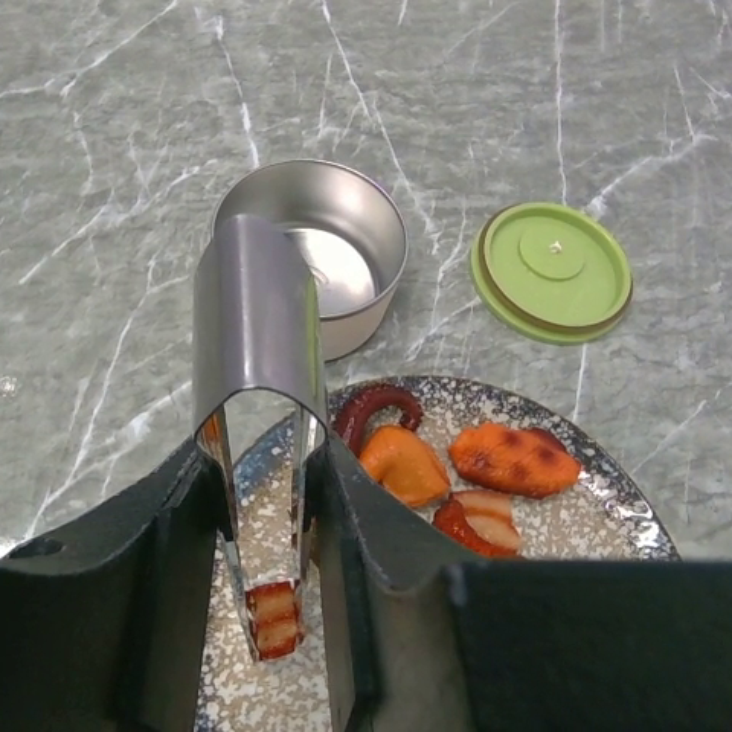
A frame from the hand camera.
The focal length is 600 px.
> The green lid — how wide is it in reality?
about 10.8 centimetres
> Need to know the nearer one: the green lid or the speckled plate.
the speckled plate
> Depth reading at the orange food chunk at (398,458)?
about 33.1 centimetres
